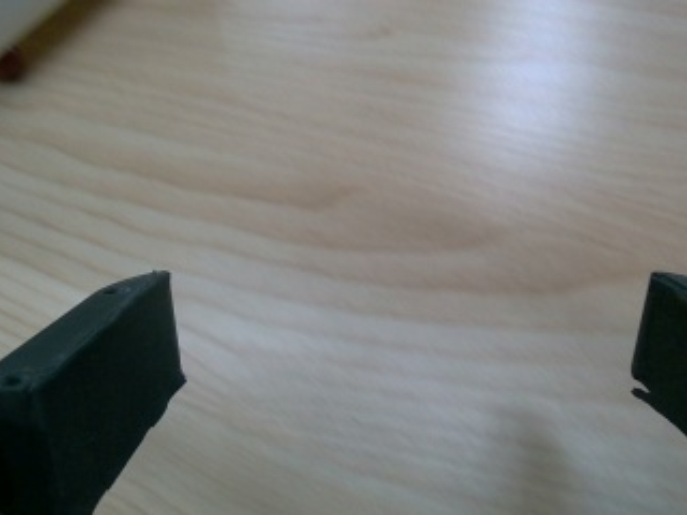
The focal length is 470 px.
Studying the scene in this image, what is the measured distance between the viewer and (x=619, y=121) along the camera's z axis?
17.3 cm

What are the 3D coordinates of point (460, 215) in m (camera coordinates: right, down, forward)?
(0.039, -0.014, 0.152)

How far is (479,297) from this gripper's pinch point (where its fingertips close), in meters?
0.04

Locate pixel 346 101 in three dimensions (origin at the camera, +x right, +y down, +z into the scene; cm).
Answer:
(0.2, -6.2, 18.5)

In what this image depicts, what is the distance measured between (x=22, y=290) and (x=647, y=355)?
164 mm

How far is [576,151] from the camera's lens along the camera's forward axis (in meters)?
0.17

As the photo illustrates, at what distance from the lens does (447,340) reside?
129mm

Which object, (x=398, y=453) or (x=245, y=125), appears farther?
(x=245, y=125)

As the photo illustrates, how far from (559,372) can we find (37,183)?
0.589 feet

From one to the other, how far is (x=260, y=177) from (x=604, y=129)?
129mm

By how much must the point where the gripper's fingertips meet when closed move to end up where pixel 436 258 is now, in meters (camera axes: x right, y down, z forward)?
(0.015, -0.006, 0.032)

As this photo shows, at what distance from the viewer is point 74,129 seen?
0.596ft

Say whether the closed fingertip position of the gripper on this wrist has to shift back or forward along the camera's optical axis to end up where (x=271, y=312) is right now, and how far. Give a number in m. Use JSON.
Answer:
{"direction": "forward", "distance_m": 0.024}

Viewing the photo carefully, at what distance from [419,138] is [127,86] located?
12.1 centimetres

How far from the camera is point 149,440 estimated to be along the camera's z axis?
4.62 inches

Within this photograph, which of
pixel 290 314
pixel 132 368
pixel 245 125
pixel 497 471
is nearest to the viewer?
pixel 132 368

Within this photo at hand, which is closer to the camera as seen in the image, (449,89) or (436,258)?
(436,258)

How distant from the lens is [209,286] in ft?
0.46

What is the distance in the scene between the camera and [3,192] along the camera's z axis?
0.543 feet

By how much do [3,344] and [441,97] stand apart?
168 millimetres

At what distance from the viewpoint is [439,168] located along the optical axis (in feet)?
0.54

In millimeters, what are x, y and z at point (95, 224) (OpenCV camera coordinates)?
(-81, -11, 156)

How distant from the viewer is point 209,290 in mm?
141

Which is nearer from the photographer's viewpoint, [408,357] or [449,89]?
[408,357]

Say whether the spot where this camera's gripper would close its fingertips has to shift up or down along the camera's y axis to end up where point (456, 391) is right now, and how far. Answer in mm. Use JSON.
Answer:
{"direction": "down", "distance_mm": 29}

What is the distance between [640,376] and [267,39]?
7.68 inches

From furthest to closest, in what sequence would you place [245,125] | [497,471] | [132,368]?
[245,125] → [497,471] → [132,368]
